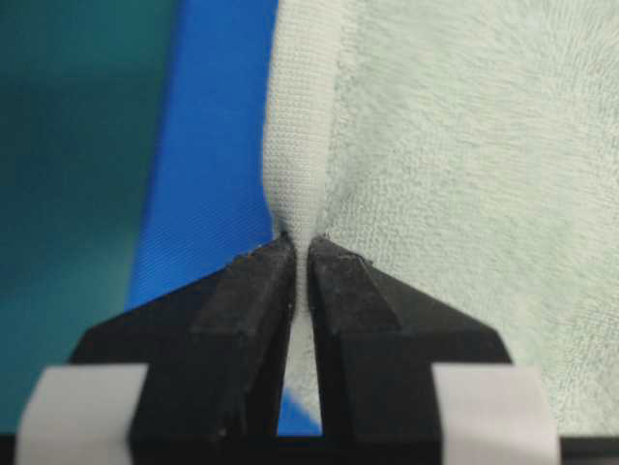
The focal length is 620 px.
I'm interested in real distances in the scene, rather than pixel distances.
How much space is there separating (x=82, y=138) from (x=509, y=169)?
155mm

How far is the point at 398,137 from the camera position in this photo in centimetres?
19.9

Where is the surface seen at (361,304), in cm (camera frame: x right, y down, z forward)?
(1.1, 1.3, 10.6)

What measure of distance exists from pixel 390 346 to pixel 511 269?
0.419ft

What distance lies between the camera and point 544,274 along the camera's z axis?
205 millimetres

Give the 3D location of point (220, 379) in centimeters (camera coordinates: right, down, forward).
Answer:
(-1.1, 2.1, 8.6)

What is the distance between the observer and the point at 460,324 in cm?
9.6

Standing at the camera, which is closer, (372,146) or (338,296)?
(338,296)

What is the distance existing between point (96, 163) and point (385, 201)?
11.2cm

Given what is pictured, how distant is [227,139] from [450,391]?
0.162 meters

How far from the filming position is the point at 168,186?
0.232 m

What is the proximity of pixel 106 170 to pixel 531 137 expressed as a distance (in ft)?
0.503

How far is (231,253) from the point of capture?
9.21 inches

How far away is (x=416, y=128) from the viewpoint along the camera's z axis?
200 millimetres

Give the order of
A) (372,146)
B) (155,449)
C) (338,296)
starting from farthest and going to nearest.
(372,146), (338,296), (155,449)

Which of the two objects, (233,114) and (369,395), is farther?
(233,114)

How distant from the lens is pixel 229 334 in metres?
0.093

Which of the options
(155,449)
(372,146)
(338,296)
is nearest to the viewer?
(155,449)

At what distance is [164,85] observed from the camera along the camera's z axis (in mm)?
224

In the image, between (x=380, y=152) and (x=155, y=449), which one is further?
(x=380, y=152)

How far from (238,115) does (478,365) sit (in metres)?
0.158

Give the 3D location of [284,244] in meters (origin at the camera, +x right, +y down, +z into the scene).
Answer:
(-0.003, 0.004, 0.149)

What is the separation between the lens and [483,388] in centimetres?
7.7
